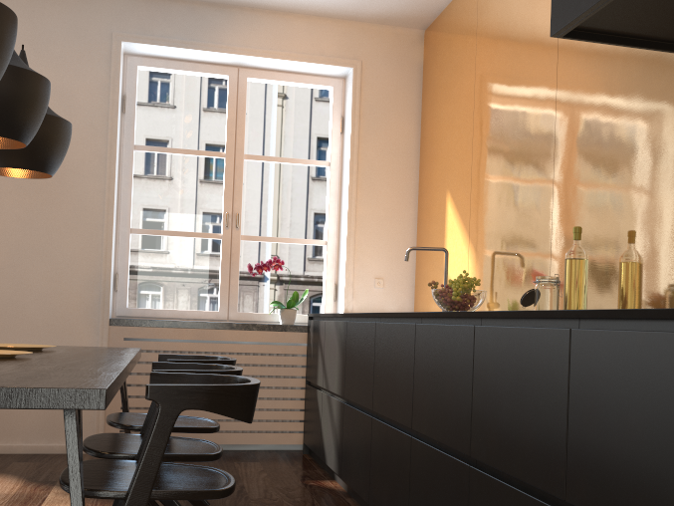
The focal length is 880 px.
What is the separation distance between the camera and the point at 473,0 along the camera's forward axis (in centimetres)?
493

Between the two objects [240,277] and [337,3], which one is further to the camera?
[240,277]

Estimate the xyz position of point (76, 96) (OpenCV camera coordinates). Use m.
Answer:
(-1.55, -0.93, 5.47)

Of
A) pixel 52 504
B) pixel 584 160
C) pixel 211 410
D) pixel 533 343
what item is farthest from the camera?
pixel 52 504

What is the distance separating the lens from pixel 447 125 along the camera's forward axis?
5.27 meters

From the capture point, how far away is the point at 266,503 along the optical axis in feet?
13.1

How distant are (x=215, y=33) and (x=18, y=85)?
277 centimetres

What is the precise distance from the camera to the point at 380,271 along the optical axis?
5.74 m

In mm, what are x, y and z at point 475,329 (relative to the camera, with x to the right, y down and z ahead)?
(398, 219, 2502)

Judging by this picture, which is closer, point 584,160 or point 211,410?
point 211,410

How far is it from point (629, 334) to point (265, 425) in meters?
4.12

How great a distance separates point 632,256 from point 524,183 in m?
1.09

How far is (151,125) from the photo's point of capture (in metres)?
56.5

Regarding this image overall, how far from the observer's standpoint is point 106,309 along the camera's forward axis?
540 centimetres

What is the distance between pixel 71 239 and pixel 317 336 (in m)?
1.58

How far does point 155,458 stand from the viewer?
2.20 meters

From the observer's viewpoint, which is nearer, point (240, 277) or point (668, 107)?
point (668, 107)

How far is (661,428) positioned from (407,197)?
171 inches

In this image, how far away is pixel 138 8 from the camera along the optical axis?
5574mm

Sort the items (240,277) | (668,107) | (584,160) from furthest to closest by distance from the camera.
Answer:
(240,277), (584,160), (668,107)

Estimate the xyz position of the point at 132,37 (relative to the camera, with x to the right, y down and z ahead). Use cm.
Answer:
(-123, -130, 554)

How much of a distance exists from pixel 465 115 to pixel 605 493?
3496 mm

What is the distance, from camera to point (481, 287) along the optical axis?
4.51 m
